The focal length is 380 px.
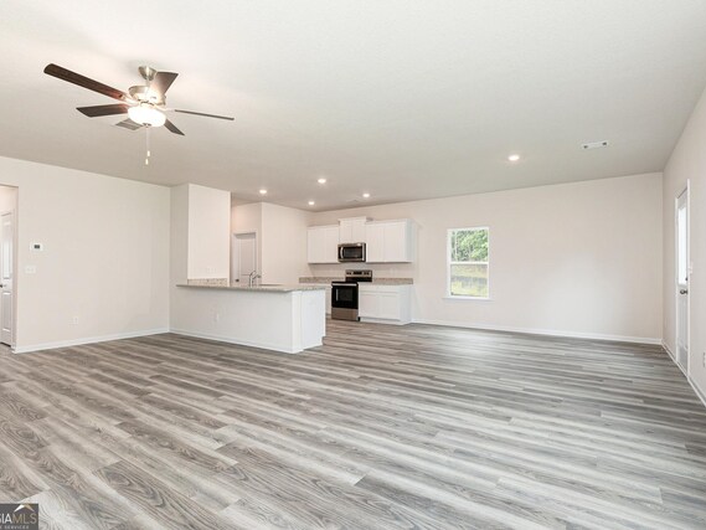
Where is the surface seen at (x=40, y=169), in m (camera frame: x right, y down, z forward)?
(-4.55, -1.39, 5.51)

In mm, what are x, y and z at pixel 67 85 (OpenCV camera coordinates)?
(-2364, -1493, 3136)

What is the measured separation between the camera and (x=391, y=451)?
8.01 feet

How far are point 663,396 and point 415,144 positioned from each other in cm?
360

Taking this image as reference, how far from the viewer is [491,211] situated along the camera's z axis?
726cm

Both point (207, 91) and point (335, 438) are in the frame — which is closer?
point (335, 438)

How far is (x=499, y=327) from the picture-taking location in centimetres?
713

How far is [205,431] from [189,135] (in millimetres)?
3185

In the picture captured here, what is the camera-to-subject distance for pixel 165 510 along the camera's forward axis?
185cm

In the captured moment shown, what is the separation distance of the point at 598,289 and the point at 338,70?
18.8 feet

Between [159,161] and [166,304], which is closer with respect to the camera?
[159,161]

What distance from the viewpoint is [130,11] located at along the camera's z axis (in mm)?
2234

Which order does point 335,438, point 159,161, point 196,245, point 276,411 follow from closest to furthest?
point 335,438 < point 276,411 < point 159,161 < point 196,245

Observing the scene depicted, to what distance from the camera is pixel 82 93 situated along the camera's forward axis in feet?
10.7

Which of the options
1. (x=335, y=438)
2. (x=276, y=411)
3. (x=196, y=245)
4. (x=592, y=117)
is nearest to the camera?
(x=335, y=438)

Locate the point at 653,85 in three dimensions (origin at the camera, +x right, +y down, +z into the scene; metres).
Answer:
(2.49, -1.49, 3.09)

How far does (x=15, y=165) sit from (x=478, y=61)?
6.14m

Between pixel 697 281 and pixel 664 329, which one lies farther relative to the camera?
pixel 664 329

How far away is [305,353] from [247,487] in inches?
128

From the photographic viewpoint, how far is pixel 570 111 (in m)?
3.58

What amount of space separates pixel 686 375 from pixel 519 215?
369 centimetres

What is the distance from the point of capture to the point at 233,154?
4.97 meters

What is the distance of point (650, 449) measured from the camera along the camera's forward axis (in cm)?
243
